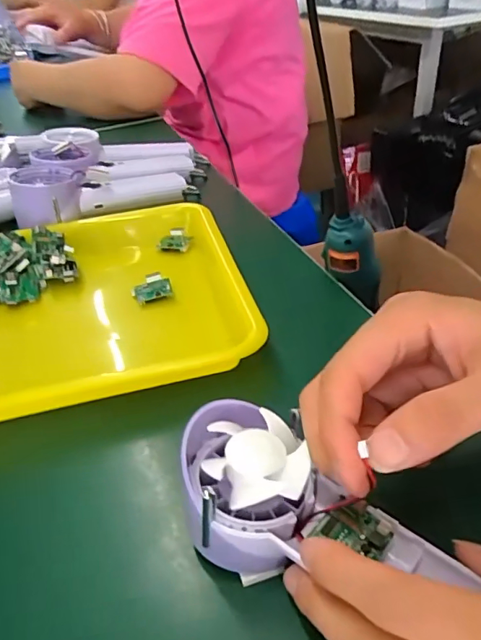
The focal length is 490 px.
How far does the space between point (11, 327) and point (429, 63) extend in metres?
1.513

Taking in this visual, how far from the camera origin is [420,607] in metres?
0.143

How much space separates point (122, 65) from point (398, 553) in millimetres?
818

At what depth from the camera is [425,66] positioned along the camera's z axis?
4.972 feet

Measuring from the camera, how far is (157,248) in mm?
479

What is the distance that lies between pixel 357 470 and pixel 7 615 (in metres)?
0.489

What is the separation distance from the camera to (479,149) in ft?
3.590

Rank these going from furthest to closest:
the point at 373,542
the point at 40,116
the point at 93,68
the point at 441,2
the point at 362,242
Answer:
the point at 441,2 → the point at 40,116 → the point at 93,68 → the point at 362,242 → the point at 373,542

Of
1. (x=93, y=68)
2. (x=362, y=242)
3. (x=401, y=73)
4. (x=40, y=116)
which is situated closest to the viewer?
(x=362, y=242)

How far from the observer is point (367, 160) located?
1698mm

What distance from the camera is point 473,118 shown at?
133.3cm

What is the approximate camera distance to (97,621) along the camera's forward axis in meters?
0.497

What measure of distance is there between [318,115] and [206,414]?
1391 millimetres

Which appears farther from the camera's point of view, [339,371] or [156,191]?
[156,191]

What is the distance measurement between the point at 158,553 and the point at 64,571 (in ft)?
0.336

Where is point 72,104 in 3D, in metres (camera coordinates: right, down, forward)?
(-0.274, -0.347, 0.867)

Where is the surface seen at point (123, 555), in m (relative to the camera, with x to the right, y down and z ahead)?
(-0.132, 0.268, 0.536)

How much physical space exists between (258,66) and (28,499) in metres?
0.817

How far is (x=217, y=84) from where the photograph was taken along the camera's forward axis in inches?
36.99

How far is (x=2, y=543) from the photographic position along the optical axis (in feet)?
1.698

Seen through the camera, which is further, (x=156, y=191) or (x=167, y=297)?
(x=156, y=191)

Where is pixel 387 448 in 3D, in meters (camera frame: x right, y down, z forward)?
(0.055, 0.048, 0.178)

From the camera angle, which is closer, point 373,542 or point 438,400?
point 438,400
